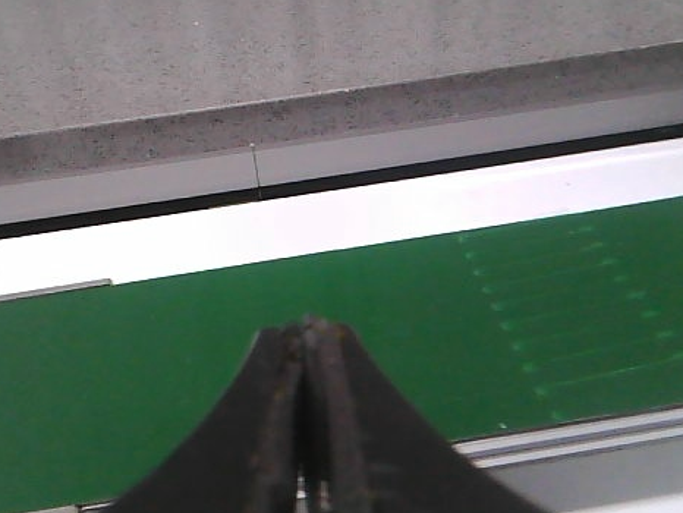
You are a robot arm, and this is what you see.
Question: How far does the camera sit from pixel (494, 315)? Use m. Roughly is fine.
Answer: Estimated at 0.40 m.

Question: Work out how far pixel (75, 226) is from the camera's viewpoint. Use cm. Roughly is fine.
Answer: The depth is 61 cm.

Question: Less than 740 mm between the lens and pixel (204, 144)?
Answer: yes

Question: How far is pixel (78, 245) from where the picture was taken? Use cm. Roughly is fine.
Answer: Roughly 58 cm.

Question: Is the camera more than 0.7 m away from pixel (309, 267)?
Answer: no

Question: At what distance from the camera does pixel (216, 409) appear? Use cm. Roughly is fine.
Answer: Looks like 9 cm.

